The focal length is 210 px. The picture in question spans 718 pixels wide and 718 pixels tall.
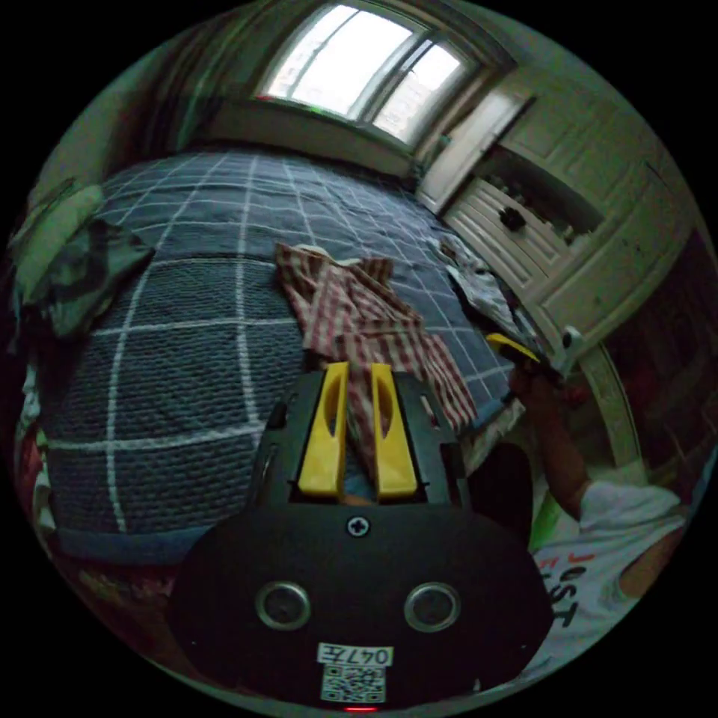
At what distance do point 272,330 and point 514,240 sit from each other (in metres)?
1.472

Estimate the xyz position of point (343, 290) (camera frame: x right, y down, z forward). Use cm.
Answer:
(-3.4, -13.5, 36.9)

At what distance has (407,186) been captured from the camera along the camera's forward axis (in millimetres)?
1472

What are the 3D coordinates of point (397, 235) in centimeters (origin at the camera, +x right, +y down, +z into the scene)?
(14.5, -53.6, 77.7)

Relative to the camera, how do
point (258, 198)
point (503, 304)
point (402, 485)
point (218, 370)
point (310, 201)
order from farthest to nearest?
point (503, 304)
point (310, 201)
point (258, 198)
point (218, 370)
point (402, 485)

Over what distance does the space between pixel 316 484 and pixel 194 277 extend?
36.7cm

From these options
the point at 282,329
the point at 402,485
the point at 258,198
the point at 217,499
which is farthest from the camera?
the point at 258,198

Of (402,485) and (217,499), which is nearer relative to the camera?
(402,485)

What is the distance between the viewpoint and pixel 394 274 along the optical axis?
22.29 inches

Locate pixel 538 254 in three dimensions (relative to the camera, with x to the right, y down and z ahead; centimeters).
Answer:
(103.7, -65.0, 87.8)

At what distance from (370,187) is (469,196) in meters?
0.727

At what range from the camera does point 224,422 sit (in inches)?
7.34

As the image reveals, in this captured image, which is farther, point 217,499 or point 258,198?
point 258,198

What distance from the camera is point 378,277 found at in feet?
1.474

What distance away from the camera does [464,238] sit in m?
1.244

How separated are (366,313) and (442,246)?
826mm

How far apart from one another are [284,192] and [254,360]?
69.8 cm

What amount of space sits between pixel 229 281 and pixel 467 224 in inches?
62.62

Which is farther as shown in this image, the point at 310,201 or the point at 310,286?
the point at 310,201

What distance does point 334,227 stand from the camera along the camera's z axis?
56.4 cm

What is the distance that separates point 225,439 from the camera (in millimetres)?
178

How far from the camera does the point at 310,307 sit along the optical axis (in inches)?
12.73

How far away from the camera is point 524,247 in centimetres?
93.2
